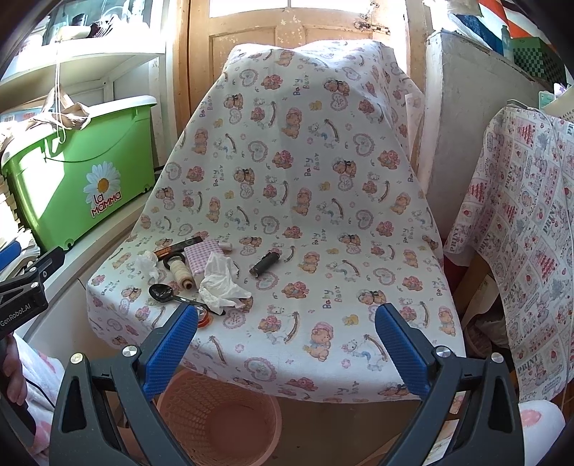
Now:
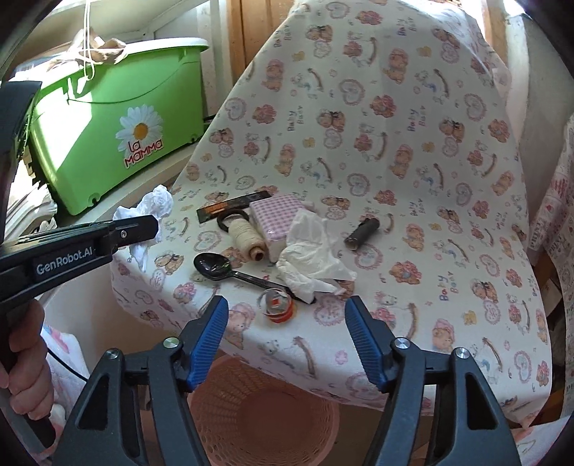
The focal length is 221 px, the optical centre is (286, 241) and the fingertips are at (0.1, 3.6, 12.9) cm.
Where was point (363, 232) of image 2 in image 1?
[263, 263]
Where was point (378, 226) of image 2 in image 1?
[278, 257]
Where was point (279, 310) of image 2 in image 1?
[198, 319]
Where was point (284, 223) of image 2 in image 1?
[204, 262]
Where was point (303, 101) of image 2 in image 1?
[223, 161]
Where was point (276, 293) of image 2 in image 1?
[195, 308]
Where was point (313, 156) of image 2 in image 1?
[233, 205]
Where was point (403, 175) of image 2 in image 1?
[306, 212]
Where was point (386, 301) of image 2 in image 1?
[275, 311]
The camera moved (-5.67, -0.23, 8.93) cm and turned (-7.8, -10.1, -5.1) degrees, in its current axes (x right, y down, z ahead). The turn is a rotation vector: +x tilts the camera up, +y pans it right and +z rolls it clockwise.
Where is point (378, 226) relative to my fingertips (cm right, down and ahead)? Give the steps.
Same point in image 1: (278, 257)
Lens distortion: too large to triangulate
Depth ≈ 22.5 cm
Right of the camera ≈ 10.0 cm
Down from the camera ≈ -1.6 cm
From the fingertips = (right, down, depth) − fingertips = (10.0, -1.6, 22.5) − (0.1, 3.6, 12.9) = (9.9, -5.2, 9.6) cm
Would the fingertips close on that exact spot? no
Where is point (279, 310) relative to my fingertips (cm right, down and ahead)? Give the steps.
Same point in image 1: (198, 319)
Lens distortion: too large to triangulate
Depth ≈ 15.5 cm
Right of the camera ≈ -0.5 cm
Down from the camera ≈ 5.0 cm
From the fingertips = (right, down, depth) − fingertips = (-0.5, 5.0, 15.5) − (0.1, 3.6, 12.9) = (-0.6, 1.4, 2.6) cm
Would the fingertips close on that exact spot? no
